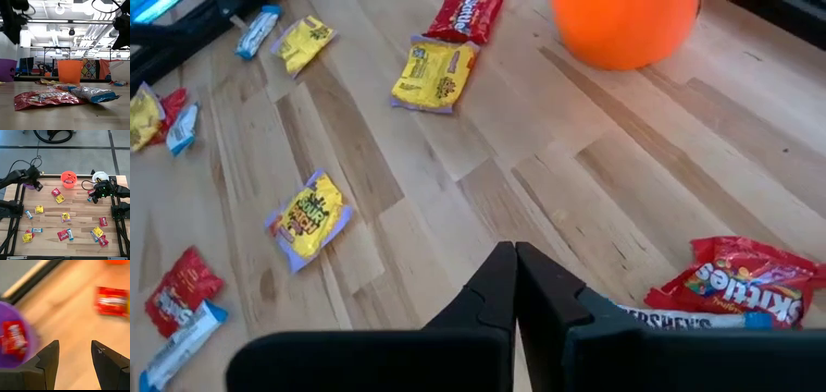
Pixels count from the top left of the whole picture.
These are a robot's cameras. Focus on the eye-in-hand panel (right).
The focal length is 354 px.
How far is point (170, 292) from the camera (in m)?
0.342
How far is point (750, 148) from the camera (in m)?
0.242
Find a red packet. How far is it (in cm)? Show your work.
Pixel: (739, 282)
Opposite edges: (732, 313), (743, 237)
Apparent size = sqrt((743 - 732)^2 + (313 - 237)^2) = 77 px
Physical size ≈ 4.7 cm
Depth = focal length * physical size / apparent size = 354 * 4.7 / 77 = 21.6 cm
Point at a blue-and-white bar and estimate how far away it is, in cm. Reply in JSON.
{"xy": [674, 319], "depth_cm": 20.5}
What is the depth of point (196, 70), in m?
0.516
